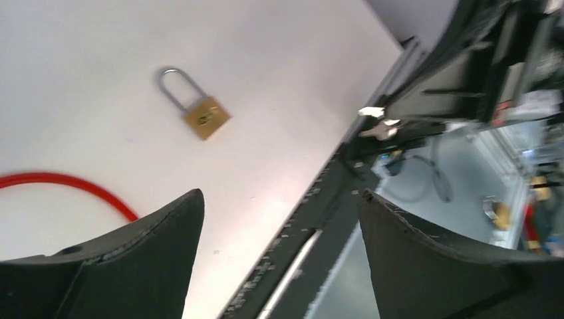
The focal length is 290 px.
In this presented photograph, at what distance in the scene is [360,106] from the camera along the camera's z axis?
595mm

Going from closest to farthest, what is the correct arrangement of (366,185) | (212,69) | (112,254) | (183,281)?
(112,254) < (183,281) < (212,69) < (366,185)

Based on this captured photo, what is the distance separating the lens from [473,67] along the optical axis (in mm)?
229

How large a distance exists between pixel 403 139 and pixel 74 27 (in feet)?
1.666

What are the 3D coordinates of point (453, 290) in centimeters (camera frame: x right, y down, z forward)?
(3.9, 3.0, 6.5)

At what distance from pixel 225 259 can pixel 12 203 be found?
263 mm

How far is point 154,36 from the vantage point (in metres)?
0.424

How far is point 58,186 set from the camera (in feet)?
1.128

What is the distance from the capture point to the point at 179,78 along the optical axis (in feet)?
1.414

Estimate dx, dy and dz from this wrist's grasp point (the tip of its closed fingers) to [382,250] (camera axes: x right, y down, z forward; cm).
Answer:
(4.0, 1.7, -3.8)

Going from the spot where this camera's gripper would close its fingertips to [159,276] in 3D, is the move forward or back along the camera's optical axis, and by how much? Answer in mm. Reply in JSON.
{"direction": "back", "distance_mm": 54}

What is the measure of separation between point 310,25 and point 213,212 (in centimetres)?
40.6

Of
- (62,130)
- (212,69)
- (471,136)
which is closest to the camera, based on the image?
(62,130)

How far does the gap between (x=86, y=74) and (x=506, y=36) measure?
45.9 cm

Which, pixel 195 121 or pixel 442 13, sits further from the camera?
pixel 442 13

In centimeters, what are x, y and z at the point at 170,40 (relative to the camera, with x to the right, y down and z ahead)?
(-17.2, -18.3, 43.4)

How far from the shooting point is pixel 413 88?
0.760 ft

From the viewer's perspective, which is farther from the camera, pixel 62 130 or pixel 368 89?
pixel 368 89

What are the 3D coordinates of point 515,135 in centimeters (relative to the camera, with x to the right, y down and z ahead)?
(72.2, -8.0, 88.0)

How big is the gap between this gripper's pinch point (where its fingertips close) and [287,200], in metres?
0.339

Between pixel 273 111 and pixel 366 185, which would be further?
pixel 366 185

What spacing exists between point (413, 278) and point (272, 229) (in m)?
0.390

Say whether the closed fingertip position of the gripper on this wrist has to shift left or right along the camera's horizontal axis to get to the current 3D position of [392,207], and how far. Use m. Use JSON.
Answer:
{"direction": "right", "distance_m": 0.044}

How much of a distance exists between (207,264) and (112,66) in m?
0.308

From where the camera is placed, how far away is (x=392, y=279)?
0.333 ft

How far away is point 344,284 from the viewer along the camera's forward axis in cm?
50.5

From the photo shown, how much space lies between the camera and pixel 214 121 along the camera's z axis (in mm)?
434
